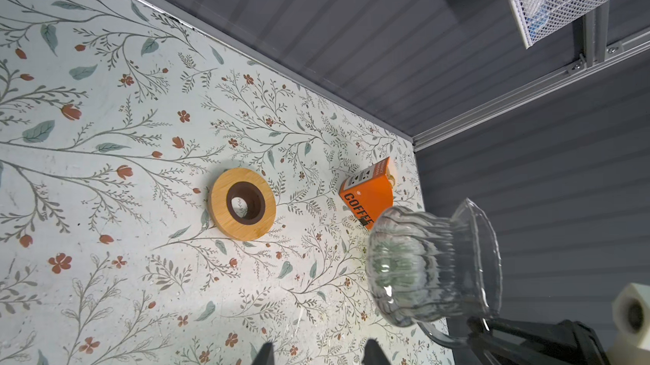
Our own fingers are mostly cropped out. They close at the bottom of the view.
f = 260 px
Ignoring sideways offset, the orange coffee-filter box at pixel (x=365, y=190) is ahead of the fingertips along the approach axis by forty-one centimetres.
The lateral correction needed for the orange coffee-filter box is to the right.
